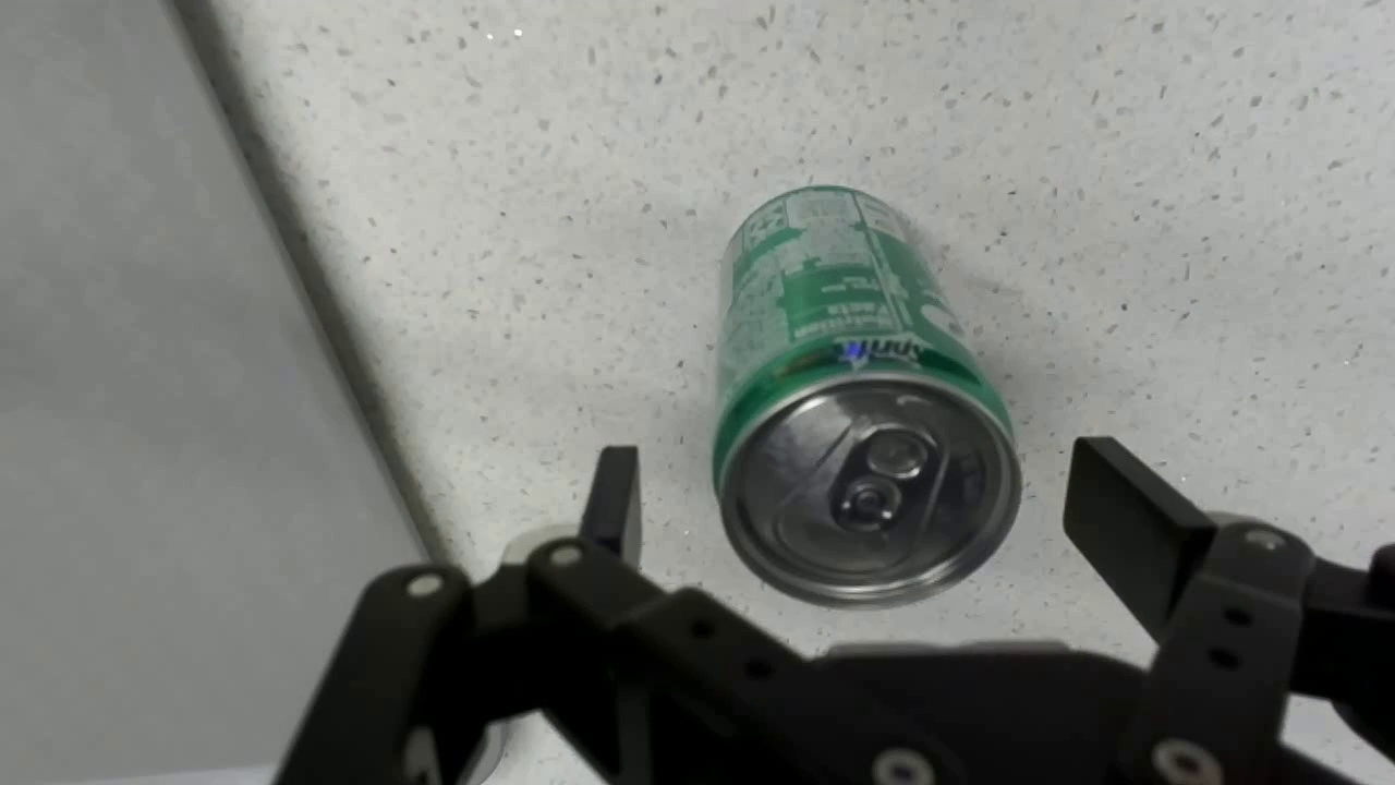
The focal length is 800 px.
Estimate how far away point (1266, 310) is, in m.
0.235
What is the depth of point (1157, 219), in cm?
22.2
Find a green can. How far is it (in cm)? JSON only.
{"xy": [864, 456], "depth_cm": 13.9}
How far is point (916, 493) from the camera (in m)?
0.142
